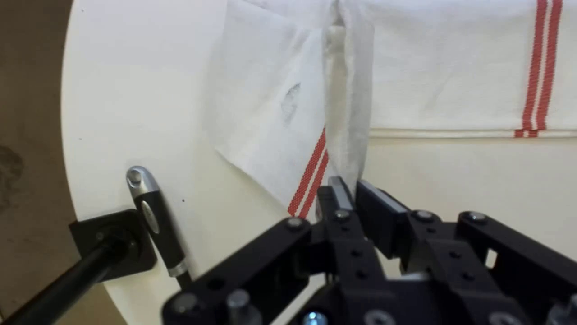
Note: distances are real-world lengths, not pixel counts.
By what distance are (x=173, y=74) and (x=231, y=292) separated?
0.32 meters

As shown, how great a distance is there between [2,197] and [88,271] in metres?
1.14

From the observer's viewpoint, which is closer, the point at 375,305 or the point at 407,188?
the point at 375,305

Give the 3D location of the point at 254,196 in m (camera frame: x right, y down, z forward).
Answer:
(-0.041, 0.037, 0.376)

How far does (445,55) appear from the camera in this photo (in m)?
0.34

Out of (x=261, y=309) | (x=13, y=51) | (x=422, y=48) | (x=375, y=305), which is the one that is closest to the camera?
(x=375, y=305)

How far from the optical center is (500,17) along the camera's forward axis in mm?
330

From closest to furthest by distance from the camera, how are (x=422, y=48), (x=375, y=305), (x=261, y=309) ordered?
(x=375, y=305), (x=261, y=309), (x=422, y=48)

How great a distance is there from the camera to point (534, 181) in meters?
0.36

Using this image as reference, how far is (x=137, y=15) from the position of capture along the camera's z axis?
1.138 feet

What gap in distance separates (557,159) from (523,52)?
0.401 ft

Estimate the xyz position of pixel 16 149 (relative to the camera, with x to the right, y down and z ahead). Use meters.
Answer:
(-0.933, -0.049, 1.127)

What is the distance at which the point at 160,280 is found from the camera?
0.40 m

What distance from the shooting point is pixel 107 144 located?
14.68 inches

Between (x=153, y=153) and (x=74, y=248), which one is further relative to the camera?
(x=74, y=248)

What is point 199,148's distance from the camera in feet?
1.21

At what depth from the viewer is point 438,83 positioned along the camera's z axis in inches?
13.49

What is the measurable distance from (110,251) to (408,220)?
36.3 cm

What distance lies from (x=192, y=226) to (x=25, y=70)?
1074mm

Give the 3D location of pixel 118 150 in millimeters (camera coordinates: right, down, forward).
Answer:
(-194, -15, 373)

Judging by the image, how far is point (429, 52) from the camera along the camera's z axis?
0.34m

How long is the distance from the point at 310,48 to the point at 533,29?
0.22m

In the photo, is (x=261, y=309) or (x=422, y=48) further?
(x=422, y=48)
